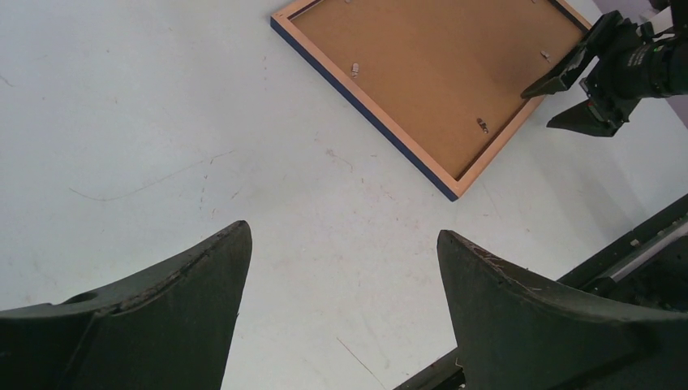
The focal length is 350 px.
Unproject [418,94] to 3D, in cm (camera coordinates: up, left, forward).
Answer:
(14.1, -10.1, 48.3)

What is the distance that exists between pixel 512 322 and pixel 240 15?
499mm

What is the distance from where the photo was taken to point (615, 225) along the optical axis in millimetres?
496

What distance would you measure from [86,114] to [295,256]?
278 mm

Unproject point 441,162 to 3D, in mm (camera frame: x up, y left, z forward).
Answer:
(44, -127, 459)

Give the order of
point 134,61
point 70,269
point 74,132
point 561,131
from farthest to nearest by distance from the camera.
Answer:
point 561,131 > point 134,61 > point 74,132 > point 70,269

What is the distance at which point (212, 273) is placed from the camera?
0.11 meters

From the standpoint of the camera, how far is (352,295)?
38.4cm

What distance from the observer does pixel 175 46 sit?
427mm

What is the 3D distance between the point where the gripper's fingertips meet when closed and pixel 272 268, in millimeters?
245

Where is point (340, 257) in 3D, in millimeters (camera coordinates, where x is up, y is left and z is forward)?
(-69, 6, 394)

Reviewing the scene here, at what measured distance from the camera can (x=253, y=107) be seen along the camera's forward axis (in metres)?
0.42

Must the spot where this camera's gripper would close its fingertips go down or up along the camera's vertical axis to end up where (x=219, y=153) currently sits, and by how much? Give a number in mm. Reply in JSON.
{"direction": "up", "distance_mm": 67}

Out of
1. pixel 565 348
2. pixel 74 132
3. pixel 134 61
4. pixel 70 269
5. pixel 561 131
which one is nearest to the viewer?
pixel 565 348

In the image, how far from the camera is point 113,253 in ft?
1.13

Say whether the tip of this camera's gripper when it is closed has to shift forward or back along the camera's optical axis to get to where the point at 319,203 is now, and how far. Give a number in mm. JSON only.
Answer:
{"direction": "forward", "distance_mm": 258}

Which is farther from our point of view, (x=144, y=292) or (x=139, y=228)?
(x=139, y=228)

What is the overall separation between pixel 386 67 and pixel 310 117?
0.14m

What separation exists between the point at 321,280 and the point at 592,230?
0.39 meters

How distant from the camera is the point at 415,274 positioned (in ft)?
1.34

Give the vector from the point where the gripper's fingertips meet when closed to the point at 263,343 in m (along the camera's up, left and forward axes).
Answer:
(-0.130, 0.081, 0.200)

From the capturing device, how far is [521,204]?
471 millimetres

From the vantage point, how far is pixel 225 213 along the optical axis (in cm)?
38.0

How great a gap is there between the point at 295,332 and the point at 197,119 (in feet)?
0.87

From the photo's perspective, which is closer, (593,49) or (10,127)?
(10,127)

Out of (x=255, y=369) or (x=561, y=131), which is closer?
(x=255, y=369)

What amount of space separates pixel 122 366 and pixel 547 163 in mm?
555
